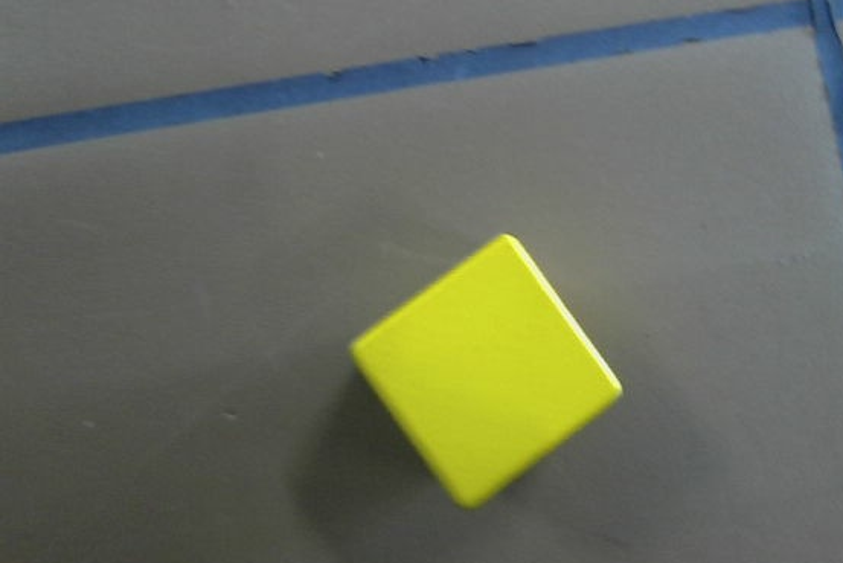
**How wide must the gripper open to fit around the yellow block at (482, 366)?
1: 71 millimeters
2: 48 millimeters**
2

